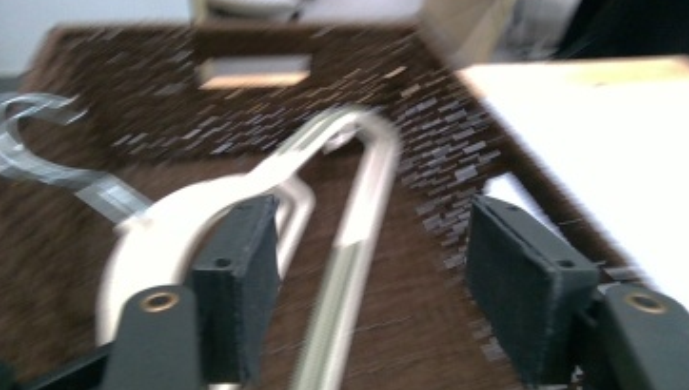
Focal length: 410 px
Can you tell how far the surface at (x=229, y=82) is from the camera?
Around 0.321 m
how far is the surface at (x=583, y=160) from the surface at (x=589, y=278) in real life
Around 0.427 m
What depth would a depth sensor at the camera report for the surface at (x=31, y=301)?
Around 0.189 m
the surface at (x=58, y=347) vs the surface at (x=583, y=160), which is further away
The surface at (x=583, y=160)
What's the depth to the surface at (x=571, y=124)?
Around 0.488 m
how much further is the surface at (x=8, y=111) than the surface at (x=589, y=278) from the cam
Around 0.127 m
How far is the surface at (x=571, y=124) located from the surface at (x=31, y=301)?
Around 0.526 m
